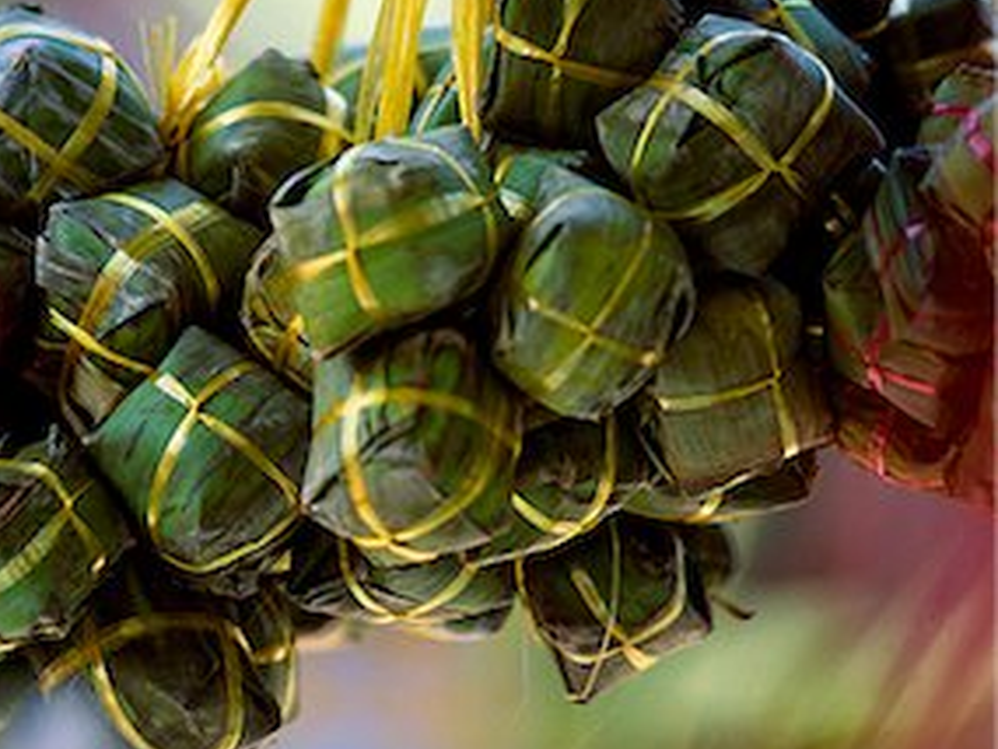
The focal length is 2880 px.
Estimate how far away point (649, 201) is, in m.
0.533
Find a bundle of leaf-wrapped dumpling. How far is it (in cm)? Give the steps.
Pixel: (208, 463)
Edge pixels: (187, 330), (232, 593)
Size in pixels = √((232 − 187)² + (593 − 330)²) = 267 px
True size ≈ 5.1 cm
Distance = focal length × true size ÷ size in pixels = 2880 × 5.1 ÷ 267 = 55.0 cm
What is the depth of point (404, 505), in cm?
51.7
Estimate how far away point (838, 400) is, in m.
0.564
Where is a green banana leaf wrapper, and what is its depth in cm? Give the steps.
Pixel: (737, 141)
Edge pixels: (611, 162), (870, 120)
Size in pixels = √((870 − 611)² + (162 − 120)²) = 262 px
True size ≈ 4.9 cm
Distance = focal length × true size ÷ size in pixels = 2880 × 4.9 ÷ 262 = 53.9 cm
